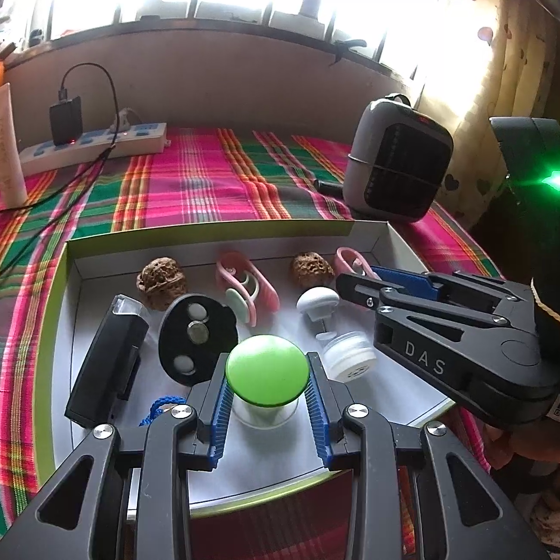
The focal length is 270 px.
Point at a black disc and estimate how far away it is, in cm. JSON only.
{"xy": [197, 338], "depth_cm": 11.9}
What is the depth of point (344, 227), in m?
0.191
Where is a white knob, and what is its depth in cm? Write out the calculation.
Location: (318, 303)
Edge pixels: (308, 315), (328, 288)
Apparent span = sqrt((328 - 308)**2 + (315 - 288)**2) = 34 px
Actual span ~ 1.9 cm
Depth = focal length * actual span / apparent span = 270 * 1.9 / 34 = 15.1 cm
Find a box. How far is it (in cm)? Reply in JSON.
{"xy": [70, 258], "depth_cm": 12.9}
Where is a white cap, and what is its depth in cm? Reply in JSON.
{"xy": [350, 356], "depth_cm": 12.2}
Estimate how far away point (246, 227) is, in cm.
16.4
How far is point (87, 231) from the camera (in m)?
0.178
